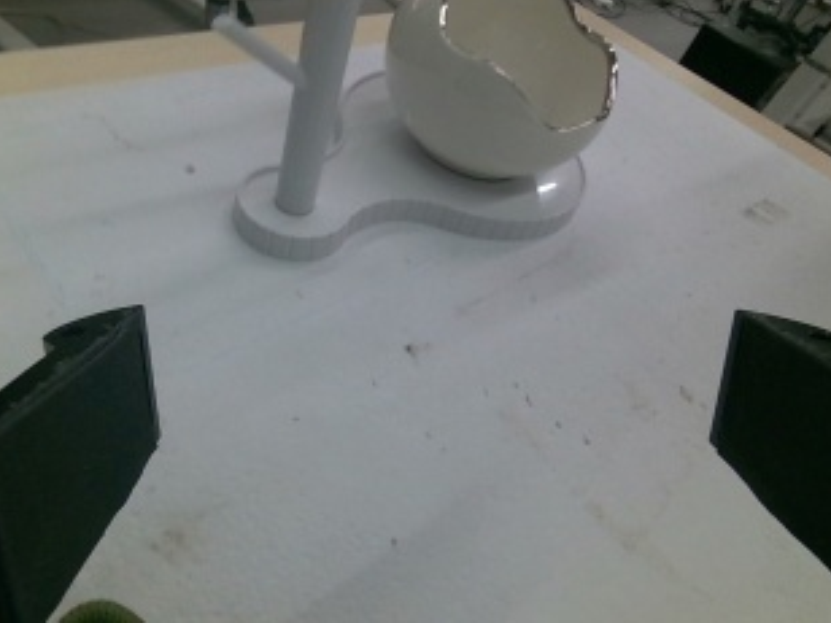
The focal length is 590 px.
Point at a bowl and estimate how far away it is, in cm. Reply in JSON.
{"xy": [468, 76], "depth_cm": 28.6}
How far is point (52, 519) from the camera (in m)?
0.063
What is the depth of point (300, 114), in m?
0.255
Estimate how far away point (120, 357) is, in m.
0.077
